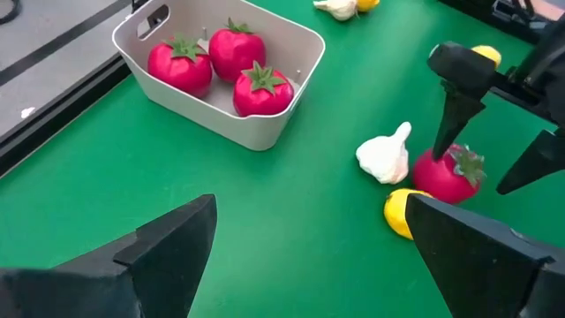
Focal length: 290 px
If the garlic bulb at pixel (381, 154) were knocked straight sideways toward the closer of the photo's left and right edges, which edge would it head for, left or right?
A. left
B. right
B. right
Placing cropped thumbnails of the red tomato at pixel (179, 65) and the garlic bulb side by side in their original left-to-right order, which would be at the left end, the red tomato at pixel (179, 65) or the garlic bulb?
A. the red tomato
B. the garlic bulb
A. the red tomato
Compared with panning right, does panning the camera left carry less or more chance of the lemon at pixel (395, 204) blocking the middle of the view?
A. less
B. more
A. less
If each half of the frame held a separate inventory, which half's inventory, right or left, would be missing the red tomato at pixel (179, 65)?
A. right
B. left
A. right
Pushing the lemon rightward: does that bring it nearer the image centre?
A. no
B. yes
A. no
